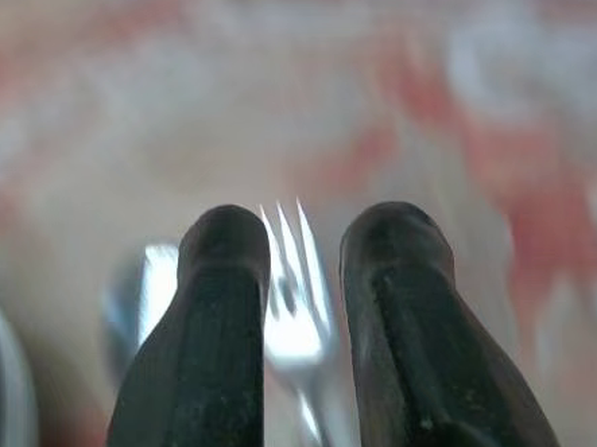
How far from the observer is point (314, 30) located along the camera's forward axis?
0.270 metres

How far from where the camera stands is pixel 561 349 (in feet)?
0.497

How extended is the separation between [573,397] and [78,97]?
0.796 feet

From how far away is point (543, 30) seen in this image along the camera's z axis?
0.795 feet

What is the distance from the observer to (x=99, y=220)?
0.207 metres

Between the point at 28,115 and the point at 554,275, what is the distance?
24.0 centimetres

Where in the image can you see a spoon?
(131, 308)

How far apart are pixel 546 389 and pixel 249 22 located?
0.223 metres

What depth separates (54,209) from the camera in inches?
8.49

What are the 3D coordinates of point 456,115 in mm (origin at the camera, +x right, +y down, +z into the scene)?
(61, -42, 216)

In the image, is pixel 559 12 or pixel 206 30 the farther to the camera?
pixel 206 30

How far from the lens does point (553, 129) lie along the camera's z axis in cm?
20.3

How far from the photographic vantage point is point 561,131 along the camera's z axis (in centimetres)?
20.2

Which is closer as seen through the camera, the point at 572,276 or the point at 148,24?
the point at 572,276

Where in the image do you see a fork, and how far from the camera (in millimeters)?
(299, 322), 162 millimeters

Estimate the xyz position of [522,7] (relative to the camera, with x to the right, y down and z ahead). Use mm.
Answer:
(103, -100, 256)

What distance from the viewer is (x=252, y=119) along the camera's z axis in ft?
0.763

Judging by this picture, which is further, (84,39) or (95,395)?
(84,39)

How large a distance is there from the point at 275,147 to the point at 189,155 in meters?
0.036
